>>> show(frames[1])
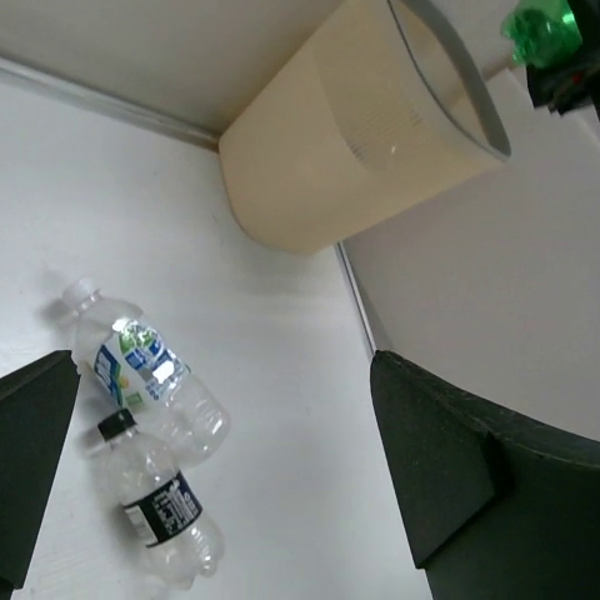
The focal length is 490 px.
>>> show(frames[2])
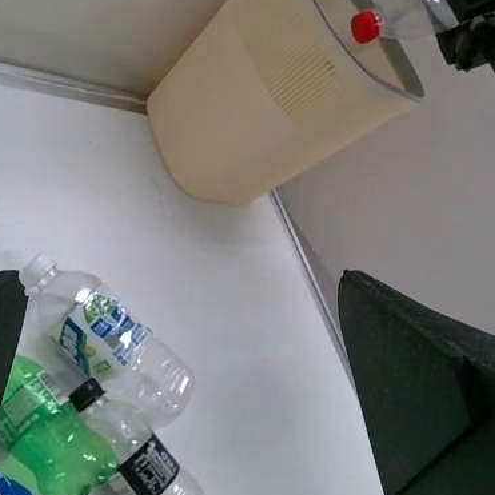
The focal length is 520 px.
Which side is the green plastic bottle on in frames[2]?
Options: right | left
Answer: left
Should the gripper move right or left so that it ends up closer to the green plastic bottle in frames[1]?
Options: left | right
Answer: right
